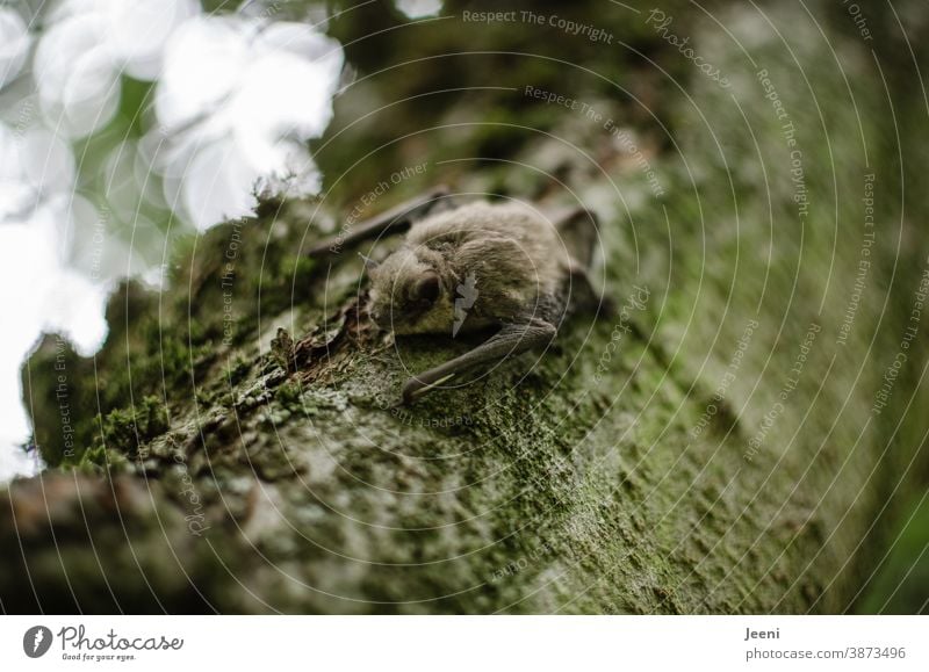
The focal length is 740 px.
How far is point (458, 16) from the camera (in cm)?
17.5
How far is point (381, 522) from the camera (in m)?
0.119
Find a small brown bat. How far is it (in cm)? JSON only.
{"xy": [476, 274], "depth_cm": 13.7}
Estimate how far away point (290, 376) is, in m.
0.128
